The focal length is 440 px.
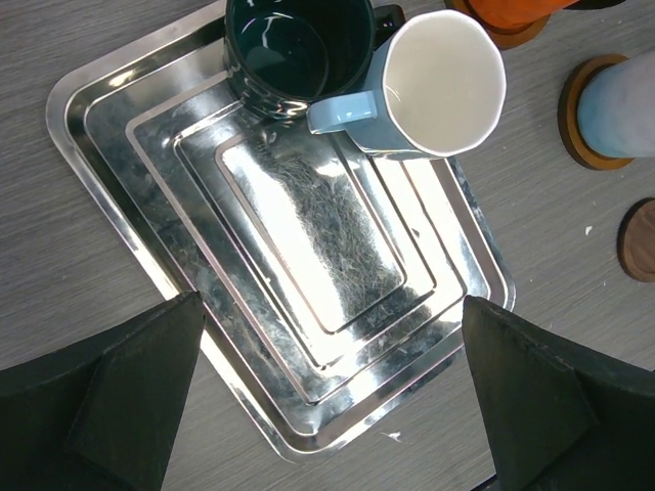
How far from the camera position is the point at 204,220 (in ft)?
1.10

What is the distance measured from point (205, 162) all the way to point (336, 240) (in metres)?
0.12

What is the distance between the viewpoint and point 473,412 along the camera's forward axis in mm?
425

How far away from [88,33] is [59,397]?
308 mm

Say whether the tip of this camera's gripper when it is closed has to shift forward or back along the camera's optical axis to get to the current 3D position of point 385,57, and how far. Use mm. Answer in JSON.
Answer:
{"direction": "forward", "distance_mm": 95}

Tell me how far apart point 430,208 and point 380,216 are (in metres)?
0.05

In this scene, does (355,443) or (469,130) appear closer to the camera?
(469,130)

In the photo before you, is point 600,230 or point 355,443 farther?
point 600,230

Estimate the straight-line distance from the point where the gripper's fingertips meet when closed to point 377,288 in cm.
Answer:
23.6

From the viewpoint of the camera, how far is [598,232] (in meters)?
0.44

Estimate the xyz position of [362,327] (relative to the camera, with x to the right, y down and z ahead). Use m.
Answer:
(0.031, 0.071, 0.382)

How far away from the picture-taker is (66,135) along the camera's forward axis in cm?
29.6

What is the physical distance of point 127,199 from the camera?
31.9 centimetres

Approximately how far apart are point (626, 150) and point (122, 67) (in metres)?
0.41

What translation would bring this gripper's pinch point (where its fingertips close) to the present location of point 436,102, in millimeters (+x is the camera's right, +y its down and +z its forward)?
(72, -114, 146)

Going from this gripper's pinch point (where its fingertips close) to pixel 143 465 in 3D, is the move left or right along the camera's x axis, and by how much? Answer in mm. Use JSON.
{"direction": "left", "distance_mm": 45}

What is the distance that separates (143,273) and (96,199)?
0.200 ft

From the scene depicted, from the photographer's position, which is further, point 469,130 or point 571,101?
point 571,101

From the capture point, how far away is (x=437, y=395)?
0.41m

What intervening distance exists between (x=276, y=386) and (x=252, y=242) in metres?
0.12

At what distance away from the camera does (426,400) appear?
0.41 metres

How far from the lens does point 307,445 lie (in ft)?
1.23

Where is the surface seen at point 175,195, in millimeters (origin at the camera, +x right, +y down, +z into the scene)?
(-112, -37, 328)

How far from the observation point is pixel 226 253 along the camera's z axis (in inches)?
13.51

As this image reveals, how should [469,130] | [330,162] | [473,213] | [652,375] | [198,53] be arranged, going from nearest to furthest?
[652,375] → [469,130] → [198,53] → [330,162] → [473,213]

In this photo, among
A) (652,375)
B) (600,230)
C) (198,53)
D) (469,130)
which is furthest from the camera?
(600,230)

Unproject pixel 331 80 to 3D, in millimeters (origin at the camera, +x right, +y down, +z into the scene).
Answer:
(3, -125, 335)
